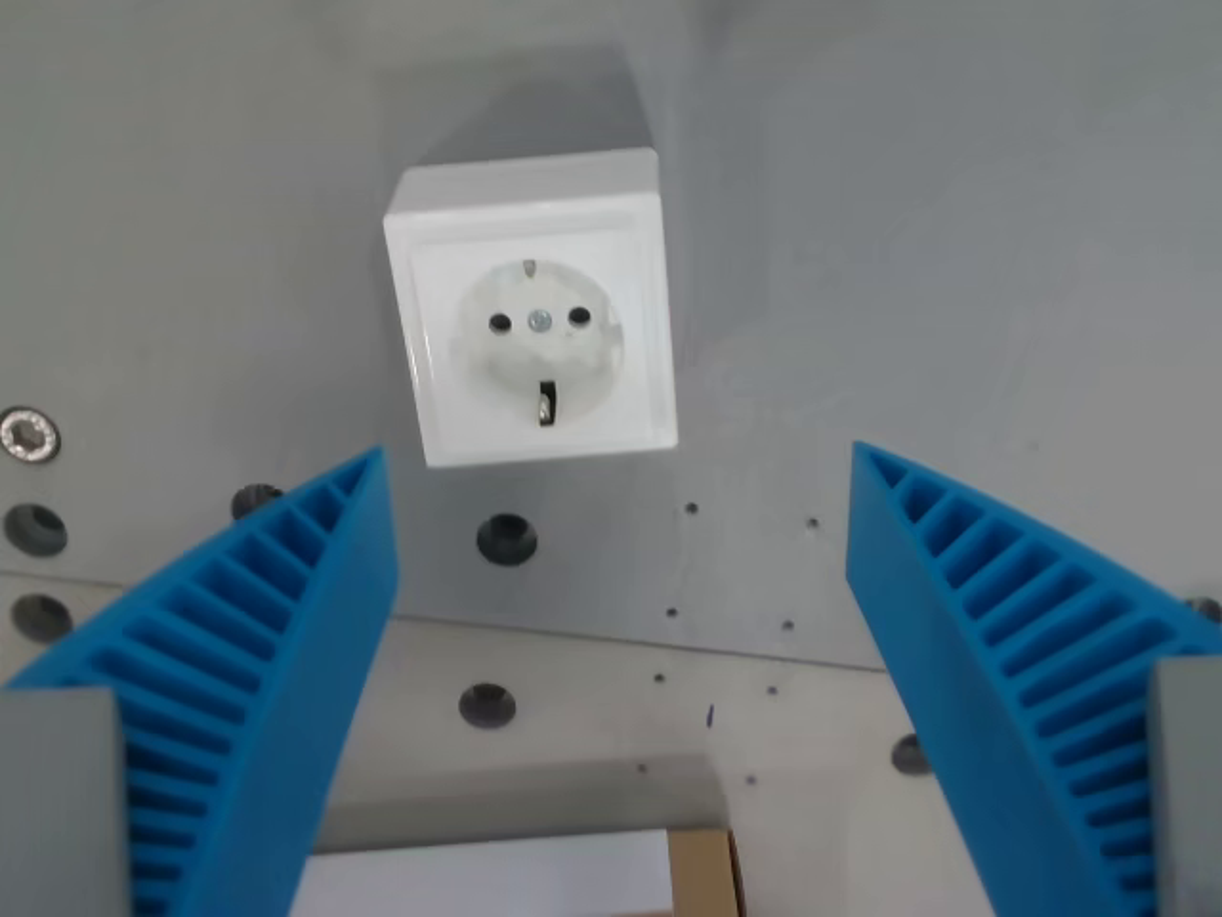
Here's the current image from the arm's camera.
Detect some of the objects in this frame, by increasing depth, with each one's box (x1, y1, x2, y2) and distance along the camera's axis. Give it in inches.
white power socket: [384, 149, 678, 466]; 10.6 in
white cardboard box: [290, 831, 741, 917]; 14.3 in

